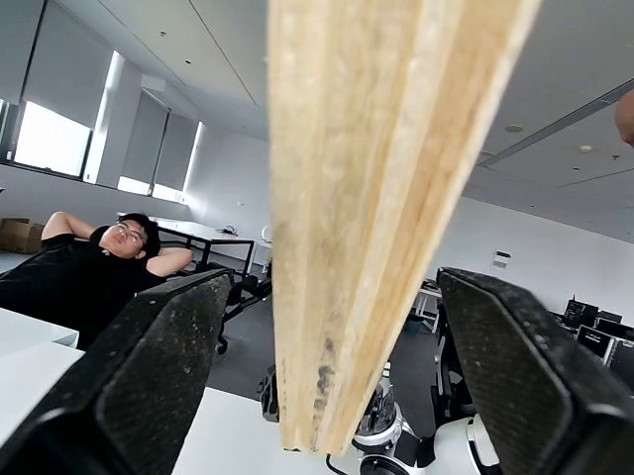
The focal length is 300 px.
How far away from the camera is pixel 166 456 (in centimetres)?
6.3

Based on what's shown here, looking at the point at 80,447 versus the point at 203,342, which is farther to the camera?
the point at 203,342

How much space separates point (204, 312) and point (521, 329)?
75 mm

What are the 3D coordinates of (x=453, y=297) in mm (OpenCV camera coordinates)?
(38, 12, 90)

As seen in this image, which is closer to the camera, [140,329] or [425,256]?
[140,329]

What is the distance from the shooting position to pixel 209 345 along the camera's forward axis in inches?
3.38

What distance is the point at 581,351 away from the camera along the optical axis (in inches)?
2.10

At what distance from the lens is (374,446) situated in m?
0.361

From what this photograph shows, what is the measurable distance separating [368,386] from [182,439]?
0.064 metres

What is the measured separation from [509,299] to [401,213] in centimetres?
3.0

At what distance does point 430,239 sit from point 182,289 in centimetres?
6.2

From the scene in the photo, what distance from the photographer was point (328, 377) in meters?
0.106

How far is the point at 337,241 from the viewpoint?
7.8cm

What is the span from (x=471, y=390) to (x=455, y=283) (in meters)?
0.029

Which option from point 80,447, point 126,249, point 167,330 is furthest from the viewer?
point 126,249

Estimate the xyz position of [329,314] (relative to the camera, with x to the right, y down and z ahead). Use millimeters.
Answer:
(0, 18, 92)

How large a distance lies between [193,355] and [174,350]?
1.0 cm

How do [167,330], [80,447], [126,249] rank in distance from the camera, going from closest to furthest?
1. [80,447]
2. [167,330]
3. [126,249]

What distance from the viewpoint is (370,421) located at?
356 mm

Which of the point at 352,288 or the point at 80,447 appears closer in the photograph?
the point at 80,447

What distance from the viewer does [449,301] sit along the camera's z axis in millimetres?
93

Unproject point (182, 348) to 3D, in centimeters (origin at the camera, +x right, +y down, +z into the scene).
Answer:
(-3.4, 2.1, 7.0)

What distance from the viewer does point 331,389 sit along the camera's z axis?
10.9cm
